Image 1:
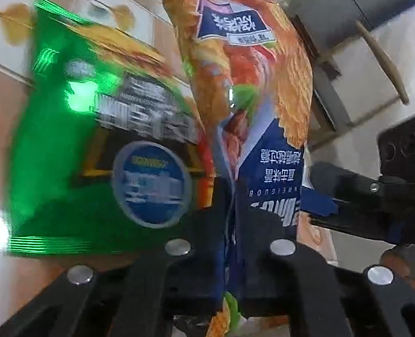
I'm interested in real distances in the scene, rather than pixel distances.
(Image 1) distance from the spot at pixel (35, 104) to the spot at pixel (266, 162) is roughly 14.6 cm
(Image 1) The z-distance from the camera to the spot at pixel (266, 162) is 12.2 cm.
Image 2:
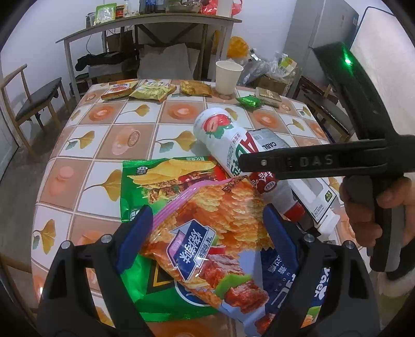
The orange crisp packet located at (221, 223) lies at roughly 11.6 cm from the camera.
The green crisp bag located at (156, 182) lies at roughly 17.0 cm from the camera.
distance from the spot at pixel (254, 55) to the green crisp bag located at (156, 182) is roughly 199.7 cm
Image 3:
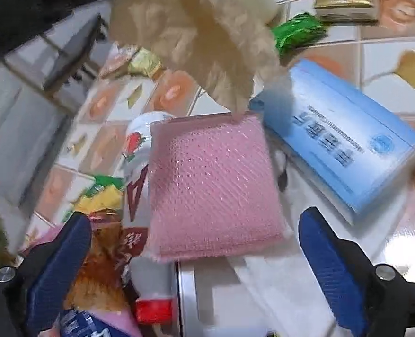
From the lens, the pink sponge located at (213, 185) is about 18.1 cm away.
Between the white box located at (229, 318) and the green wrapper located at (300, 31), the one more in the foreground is the white box.
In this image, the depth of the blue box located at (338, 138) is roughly 18.0 cm.
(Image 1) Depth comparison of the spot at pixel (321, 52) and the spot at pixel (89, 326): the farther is the spot at pixel (321, 52).
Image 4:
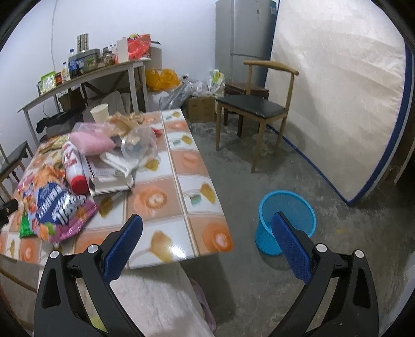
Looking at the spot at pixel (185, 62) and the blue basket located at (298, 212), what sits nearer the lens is the blue basket located at (298, 212).
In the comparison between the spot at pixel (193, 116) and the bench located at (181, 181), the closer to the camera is the bench located at (181, 181).
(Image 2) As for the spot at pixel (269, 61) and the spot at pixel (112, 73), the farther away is the spot at pixel (269, 61).
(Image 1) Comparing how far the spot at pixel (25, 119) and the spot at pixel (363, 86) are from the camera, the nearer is the spot at pixel (25, 119).
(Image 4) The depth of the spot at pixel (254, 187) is 96.1 cm.
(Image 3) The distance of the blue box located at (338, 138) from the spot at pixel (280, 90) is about 7.1 cm.
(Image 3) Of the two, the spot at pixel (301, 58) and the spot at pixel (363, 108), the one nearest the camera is the spot at pixel (363, 108).
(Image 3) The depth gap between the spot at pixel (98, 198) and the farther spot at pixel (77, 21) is 105.8 cm.
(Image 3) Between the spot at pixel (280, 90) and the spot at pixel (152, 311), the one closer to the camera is the spot at pixel (152, 311).
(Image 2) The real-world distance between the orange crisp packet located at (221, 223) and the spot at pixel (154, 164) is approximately 13.3 cm.
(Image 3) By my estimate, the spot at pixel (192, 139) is 19.3 cm from the camera.
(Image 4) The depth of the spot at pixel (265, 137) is 145.5 cm.
